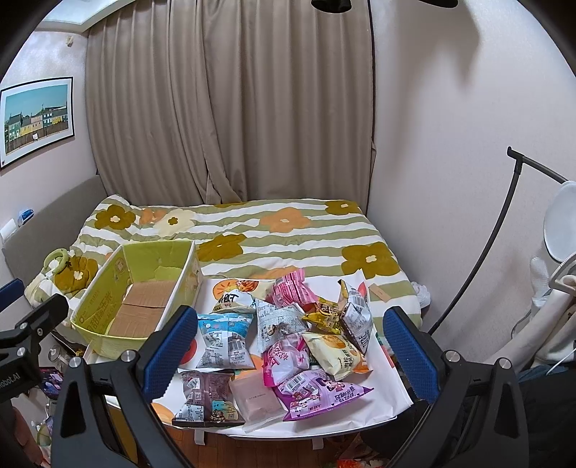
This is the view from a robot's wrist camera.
the dark brown packet seen at (205, 400) vs the pale pink packet seen at (257, 396) farther	The pale pink packet.
the green cardboard box seen at (108, 299) vs the small white table seen at (385, 374) farther	The green cardboard box.
the blue packet seen at (223, 340) vs the striped flower quilt seen at (288, 230) farther	The striped flower quilt.
the point at (299, 212) vs the purple packet seen at (320, 391) farther	The point at (299, 212).
